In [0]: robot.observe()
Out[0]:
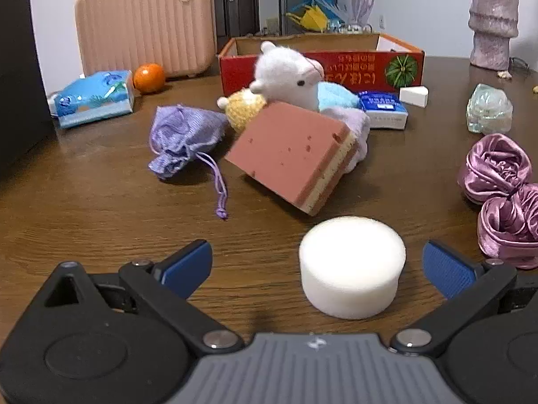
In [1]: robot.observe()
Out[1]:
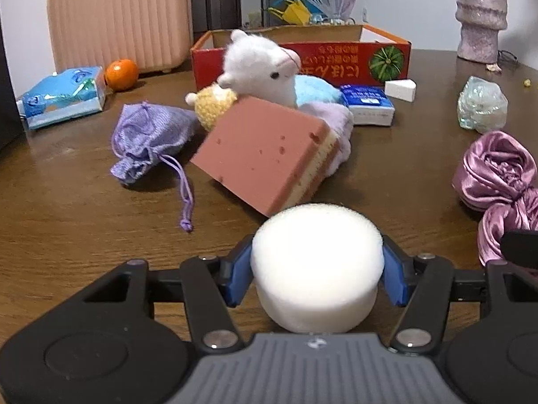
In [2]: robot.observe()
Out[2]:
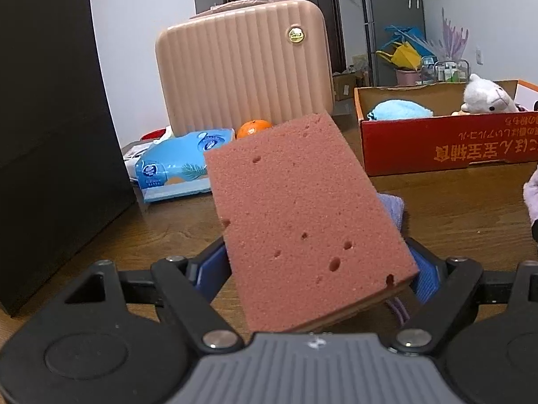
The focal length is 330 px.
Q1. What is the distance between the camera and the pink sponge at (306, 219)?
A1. 13.2 centimeters

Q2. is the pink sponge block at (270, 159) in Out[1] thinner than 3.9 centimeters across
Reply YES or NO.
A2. NO

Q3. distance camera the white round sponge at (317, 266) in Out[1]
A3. 11.9 centimeters

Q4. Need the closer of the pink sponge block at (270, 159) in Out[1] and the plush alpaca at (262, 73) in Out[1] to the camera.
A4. the pink sponge block

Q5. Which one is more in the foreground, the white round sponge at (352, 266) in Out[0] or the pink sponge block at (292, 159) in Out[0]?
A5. the white round sponge

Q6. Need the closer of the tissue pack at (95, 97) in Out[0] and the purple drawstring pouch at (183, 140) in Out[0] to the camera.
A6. the purple drawstring pouch

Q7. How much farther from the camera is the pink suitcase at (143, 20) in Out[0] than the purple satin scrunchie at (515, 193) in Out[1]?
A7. 35.9 centimeters

